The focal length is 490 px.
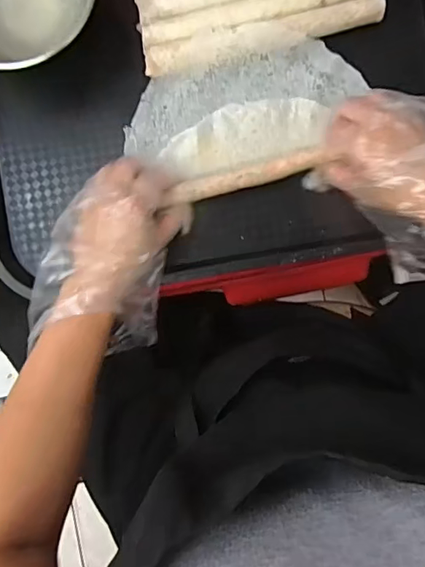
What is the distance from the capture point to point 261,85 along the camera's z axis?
1.505 ft

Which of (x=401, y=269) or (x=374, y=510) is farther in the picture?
(x=401, y=269)

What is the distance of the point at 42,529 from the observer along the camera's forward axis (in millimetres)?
318

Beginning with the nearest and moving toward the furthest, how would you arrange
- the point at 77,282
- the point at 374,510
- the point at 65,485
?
the point at 374,510 → the point at 65,485 → the point at 77,282

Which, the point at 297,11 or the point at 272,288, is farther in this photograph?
the point at 272,288

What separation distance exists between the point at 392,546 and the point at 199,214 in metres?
0.330

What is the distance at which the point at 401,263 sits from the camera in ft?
1.280

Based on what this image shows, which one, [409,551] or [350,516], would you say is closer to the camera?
[409,551]

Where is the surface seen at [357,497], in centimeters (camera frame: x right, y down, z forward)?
(6.8, 10.0, 22.7)

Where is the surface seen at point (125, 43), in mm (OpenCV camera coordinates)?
(-80, -221, 454)

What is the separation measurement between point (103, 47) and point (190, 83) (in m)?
0.086

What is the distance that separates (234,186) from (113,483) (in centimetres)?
30.4

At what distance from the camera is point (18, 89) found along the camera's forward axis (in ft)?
1.527

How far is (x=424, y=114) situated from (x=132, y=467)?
1.342 feet

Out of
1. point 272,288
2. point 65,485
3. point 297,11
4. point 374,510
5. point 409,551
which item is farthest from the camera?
point 272,288

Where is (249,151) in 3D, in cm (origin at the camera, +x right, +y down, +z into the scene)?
(3.4, -12.3, 45.6)

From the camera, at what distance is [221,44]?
437mm

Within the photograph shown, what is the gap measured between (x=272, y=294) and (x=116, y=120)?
0.252 metres

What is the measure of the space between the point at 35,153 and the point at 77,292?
0.170m

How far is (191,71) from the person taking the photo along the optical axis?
0.452m

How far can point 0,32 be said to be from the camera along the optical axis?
46.0 cm

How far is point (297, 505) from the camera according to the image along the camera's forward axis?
23.1 cm

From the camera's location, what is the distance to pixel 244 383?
1.263ft
